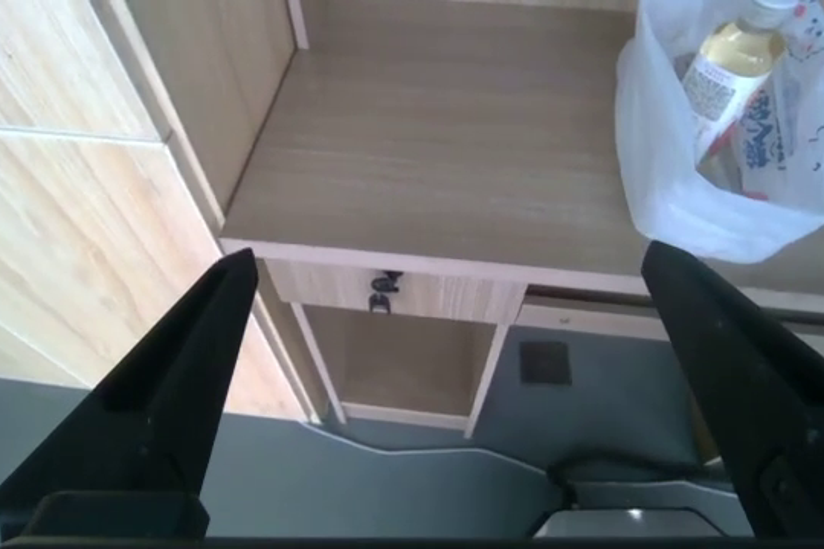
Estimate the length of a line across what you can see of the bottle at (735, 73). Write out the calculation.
Actual size ≈ 6.1 cm
Edge pixels: (700, 49), (757, 88)
Apparent size = sqrt((757 - 700)^2 + (88 - 49)^2) = 69 px
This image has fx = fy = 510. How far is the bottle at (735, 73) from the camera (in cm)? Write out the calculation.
Distance from the camera = focal length * actual size / apparent size = 510 * 6.1 / 69 = 45.1 cm
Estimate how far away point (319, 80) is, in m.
0.631
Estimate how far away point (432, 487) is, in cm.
103.1
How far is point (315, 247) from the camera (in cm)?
49.1
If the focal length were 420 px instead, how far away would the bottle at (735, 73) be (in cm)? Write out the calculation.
Distance from the camera = focal length * actual size / apparent size = 420 * 6.1 / 69 = 37.1 cm
